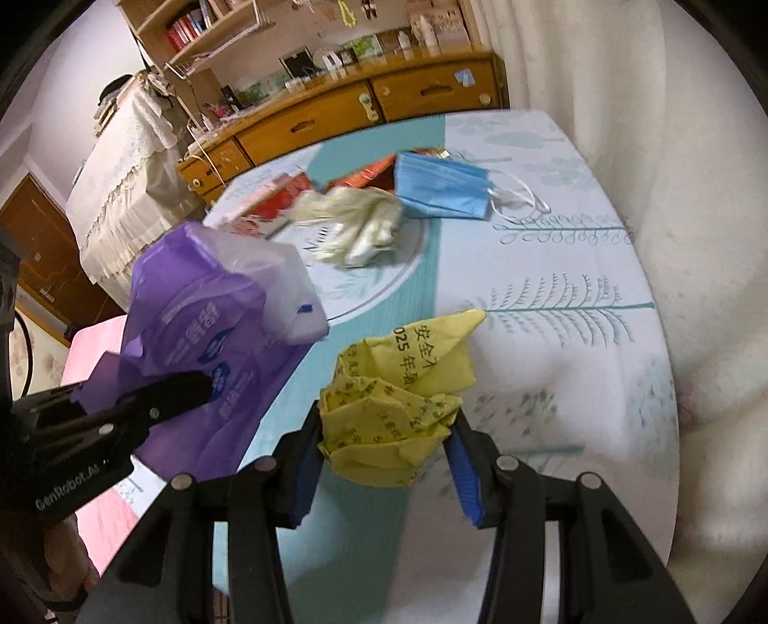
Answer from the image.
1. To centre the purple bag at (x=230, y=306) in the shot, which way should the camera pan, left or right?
left
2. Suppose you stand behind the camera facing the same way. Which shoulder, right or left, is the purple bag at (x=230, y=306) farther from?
right
